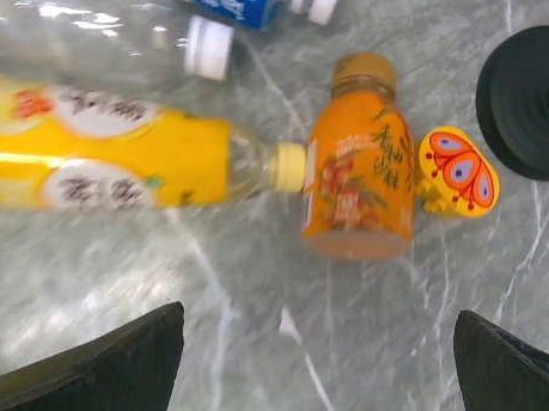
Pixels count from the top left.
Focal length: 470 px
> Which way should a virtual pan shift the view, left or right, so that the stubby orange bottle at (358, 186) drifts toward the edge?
left
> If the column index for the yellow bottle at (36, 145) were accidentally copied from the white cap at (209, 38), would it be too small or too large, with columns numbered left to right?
too large
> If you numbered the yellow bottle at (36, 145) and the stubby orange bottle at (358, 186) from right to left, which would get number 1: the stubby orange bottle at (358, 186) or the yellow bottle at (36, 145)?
the stubby orange bottle
